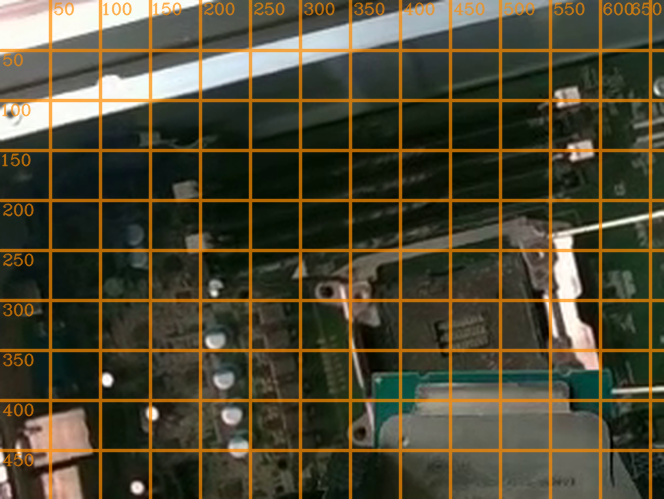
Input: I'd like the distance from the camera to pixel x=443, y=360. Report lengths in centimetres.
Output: about 33 cm
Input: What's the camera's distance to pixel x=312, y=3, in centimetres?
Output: about 18 cm
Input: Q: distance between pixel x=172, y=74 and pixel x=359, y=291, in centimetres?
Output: about 16 cm
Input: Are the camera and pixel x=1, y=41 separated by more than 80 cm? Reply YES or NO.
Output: NO
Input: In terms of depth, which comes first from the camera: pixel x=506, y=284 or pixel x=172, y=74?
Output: pixel x=172, y=74
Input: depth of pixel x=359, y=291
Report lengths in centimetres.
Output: about 33 cm
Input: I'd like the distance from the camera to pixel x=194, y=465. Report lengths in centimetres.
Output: about 35 cm
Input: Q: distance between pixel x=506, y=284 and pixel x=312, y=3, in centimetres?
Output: about 17 cm
